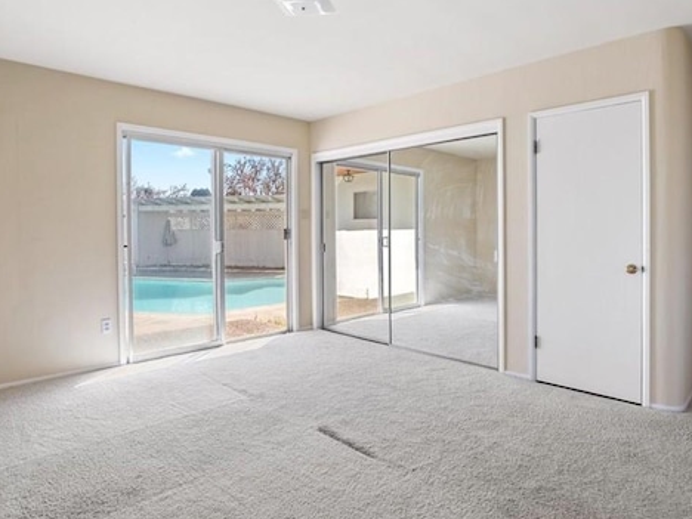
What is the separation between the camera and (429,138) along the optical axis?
14.0 feet

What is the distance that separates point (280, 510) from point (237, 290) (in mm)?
3220

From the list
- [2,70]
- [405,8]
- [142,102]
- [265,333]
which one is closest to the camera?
[405,8]

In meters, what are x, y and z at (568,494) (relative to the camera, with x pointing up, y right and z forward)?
(-1.07, 1.02, 2.06)

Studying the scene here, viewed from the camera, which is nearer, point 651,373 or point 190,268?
point 651,373

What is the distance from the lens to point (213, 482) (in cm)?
226

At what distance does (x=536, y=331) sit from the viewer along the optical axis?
3583mm

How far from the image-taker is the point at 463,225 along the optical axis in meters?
4.39

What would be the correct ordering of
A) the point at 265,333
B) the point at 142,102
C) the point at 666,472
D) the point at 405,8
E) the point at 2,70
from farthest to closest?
the point at 265,333 > the point at 142,102 > the point at 2,70 > the point at 405,8 > the point at 666,472

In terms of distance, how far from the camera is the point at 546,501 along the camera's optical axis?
79.3 inches

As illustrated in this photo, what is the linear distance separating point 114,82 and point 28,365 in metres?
2.50

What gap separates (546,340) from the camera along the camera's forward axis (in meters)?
3.53

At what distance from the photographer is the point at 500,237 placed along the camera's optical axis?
3747 millimetres

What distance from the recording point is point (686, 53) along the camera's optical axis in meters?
2.98

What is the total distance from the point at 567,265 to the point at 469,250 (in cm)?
105

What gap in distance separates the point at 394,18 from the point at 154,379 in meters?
3.32

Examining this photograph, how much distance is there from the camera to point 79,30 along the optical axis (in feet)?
9.80

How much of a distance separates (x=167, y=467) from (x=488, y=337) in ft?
9.03

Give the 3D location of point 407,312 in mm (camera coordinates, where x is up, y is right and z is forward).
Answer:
(-585, 691, 5017)

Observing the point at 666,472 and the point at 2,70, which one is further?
the point at 2,70

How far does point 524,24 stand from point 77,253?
3920 mm

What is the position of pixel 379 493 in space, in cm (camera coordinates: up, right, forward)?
(-108, 16, 213)

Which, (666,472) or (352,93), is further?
(352,93)
